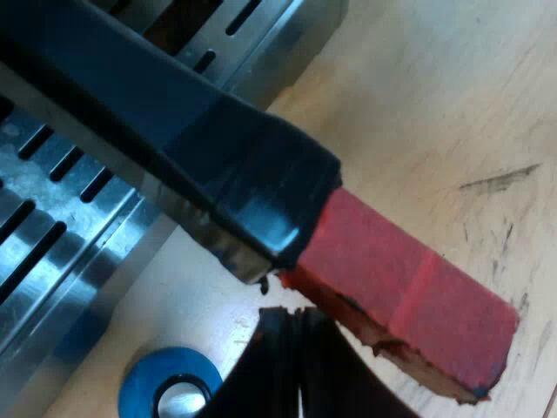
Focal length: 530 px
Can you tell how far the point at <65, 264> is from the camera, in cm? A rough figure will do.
22 cm
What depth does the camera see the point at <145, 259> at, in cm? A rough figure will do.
27 cm
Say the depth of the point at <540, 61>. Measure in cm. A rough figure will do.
42 cm
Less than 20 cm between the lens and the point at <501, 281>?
Nope
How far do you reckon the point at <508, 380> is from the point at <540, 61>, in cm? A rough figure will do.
25 cm
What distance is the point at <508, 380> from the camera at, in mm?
329 mm
